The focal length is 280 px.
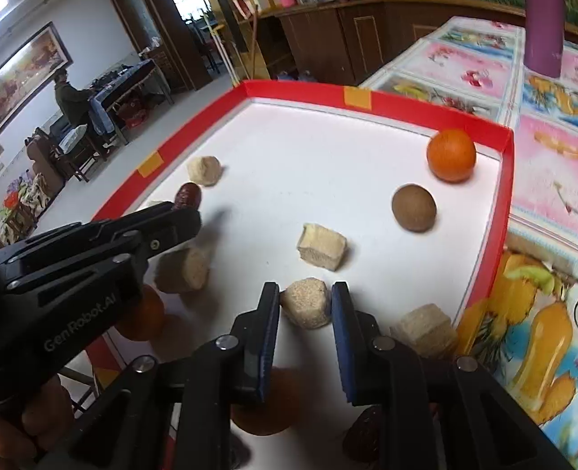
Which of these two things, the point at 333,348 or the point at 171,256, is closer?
the point at 333,348

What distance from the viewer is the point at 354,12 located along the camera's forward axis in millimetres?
1003

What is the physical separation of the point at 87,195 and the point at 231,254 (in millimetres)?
3107

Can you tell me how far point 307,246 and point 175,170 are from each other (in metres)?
0.177

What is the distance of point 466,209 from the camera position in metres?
0.140

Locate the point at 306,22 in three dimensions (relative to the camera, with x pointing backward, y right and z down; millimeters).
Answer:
(-1172, 77, -1148)

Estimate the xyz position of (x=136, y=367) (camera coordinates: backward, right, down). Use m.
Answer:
(-0.066, -0.045, 0.040)

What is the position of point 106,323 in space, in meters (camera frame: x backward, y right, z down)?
(-0.073, -0.060, 0.029)

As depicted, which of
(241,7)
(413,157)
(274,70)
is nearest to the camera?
(413,157)

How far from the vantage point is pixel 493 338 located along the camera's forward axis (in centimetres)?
10.0

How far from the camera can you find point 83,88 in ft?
10.136

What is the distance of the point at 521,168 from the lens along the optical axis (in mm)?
147

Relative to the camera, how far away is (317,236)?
133 millimetres

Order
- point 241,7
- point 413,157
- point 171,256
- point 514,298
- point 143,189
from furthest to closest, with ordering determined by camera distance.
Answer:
point 241,7 → point 143,189 → point 413,157 → point 171,256 → point 514,298

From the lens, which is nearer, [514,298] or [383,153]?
[514,298]

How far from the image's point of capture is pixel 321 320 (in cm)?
12.0

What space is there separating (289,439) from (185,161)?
9.60 inches

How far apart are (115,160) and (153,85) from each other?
1.381m

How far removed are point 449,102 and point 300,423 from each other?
286mm

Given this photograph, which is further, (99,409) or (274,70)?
(274,70)

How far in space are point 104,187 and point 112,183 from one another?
12.9 cm

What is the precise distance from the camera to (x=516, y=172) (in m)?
0.147

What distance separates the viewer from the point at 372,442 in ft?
0.260
